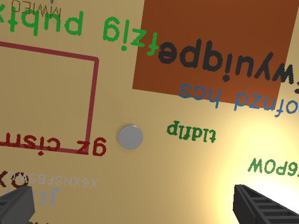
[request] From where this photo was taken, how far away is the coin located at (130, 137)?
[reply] 0.210 metres
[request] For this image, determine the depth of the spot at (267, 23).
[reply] 0.206 metres
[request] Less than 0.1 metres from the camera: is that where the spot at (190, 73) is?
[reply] no
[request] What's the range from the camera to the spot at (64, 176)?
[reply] 0.212 metres
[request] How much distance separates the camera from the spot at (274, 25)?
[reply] 0.207 metres
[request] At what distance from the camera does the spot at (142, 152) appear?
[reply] 0.215 metres
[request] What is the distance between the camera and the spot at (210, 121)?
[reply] 0.216 metres
